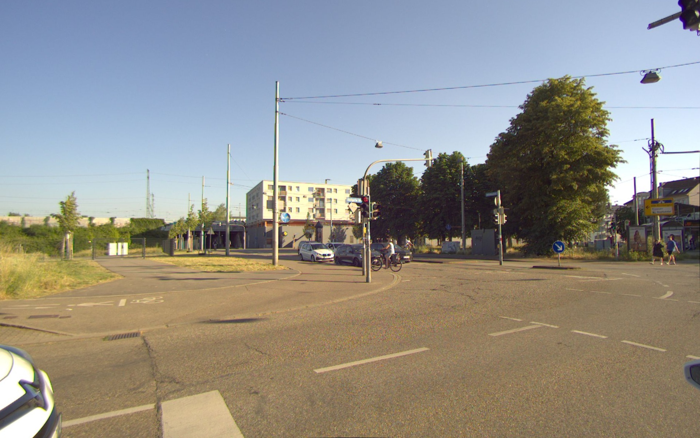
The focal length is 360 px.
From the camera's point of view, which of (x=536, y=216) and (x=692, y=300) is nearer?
(x=692, y=300)

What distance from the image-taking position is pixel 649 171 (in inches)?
1104

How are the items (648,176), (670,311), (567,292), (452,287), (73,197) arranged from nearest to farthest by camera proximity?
(670,311) → (567,292) → (452,287) → (648,176) → (73,197)

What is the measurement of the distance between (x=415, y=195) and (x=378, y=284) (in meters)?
47.6

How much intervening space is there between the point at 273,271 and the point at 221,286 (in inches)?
172

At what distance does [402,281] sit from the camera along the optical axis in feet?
42.9

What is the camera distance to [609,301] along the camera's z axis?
794 cm

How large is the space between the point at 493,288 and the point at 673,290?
425 cm

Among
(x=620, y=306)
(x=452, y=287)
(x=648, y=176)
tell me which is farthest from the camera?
(x=648, y=176)

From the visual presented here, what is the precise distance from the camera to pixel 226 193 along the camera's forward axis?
34075 mm

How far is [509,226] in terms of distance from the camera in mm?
36126

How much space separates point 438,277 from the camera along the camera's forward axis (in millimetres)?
13887

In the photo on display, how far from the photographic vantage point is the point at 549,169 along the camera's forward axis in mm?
30147

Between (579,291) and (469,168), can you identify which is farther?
(469,168)

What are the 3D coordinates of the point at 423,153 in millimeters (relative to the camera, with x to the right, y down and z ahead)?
(3760, -3435, 18927)

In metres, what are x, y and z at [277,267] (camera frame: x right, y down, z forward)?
(-3.71, 2.19, 17.84)

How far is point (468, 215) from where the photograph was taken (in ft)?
165

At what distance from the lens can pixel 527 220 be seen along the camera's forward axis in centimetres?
3907

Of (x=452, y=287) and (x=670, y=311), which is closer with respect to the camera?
(x=670, y=311)

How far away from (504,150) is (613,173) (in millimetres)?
8935

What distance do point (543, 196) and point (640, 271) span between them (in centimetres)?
1901

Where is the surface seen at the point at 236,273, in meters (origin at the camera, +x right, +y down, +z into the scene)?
(-4.92, 2.09, 15.20)

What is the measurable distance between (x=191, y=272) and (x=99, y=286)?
15.1 ft
